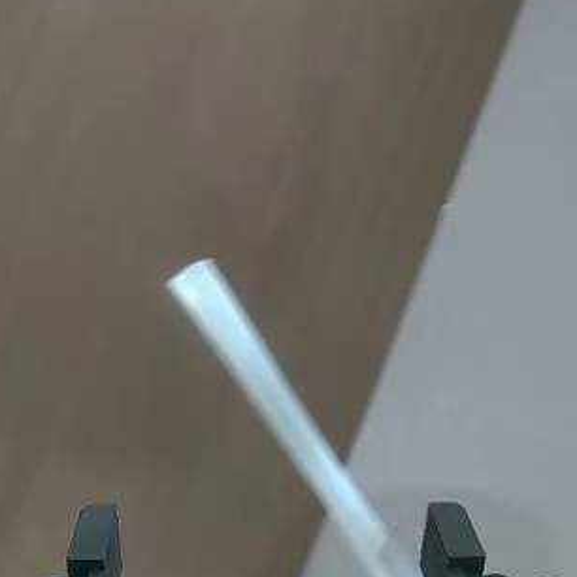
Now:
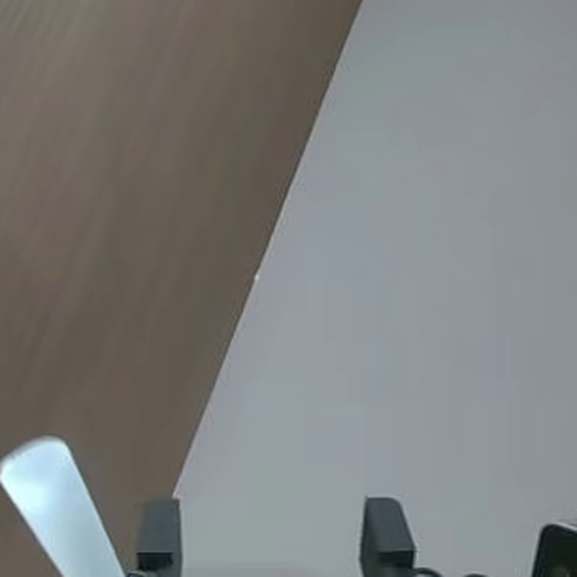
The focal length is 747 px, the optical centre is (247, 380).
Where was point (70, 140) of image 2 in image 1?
[274, 72]
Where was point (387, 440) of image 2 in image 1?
out of view
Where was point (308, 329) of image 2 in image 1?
[507, 254]
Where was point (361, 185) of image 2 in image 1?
[568, 99]
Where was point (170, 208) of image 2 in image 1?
[367, 135]
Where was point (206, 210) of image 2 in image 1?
[402, 135]
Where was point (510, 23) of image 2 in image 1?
out of view
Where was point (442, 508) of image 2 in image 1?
out of view
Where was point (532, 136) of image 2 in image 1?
out of view
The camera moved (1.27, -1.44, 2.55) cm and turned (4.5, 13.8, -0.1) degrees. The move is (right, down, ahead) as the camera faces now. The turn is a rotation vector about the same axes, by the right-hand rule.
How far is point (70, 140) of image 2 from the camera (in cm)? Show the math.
Same point in image 1: (274, 72)
Lens distortion: small
With the camera's turn undone = (274, 72) rotated by (-4.5, -13.8, 0.1) degrees = (94, 133)
Shift in x = 94 - 70 = 24 px
Pixels from centre = 94 - 247 = -153 px
Depth = (focal length * move right - pixels from centre * move ahead) / shift = (747 * 1.27 - (-153) * 2.55) / 24 = (948.69 - (-390.15)) / 24 = 1338.84 / 24 = 55.8 cm
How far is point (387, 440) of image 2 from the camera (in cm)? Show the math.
Same point in image 1: out of view, so can't triangulate
Depth: about 75.4 cm
